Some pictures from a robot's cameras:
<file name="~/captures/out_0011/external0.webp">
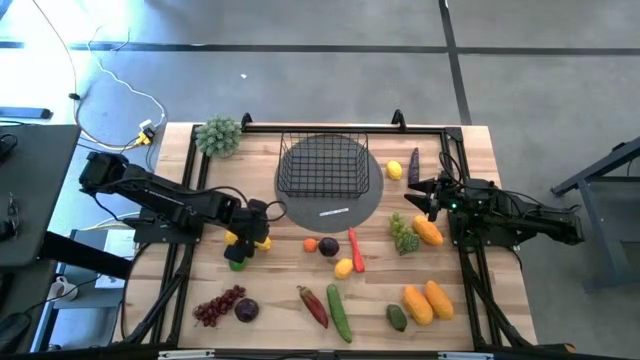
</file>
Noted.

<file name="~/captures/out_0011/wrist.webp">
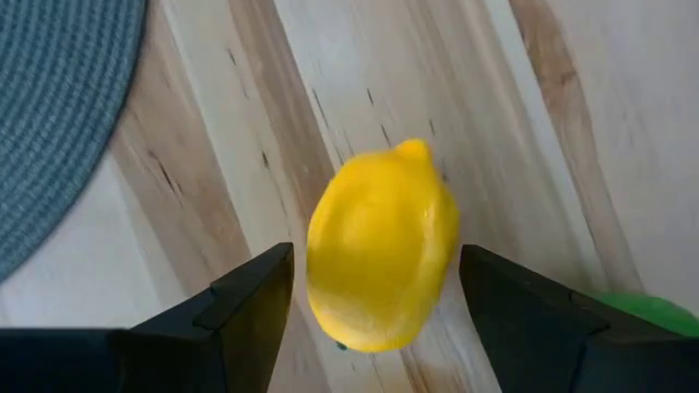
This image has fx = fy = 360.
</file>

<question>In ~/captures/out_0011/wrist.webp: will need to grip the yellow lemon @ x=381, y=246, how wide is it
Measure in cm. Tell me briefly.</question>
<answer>It's about 4.4 cm across.</answer>
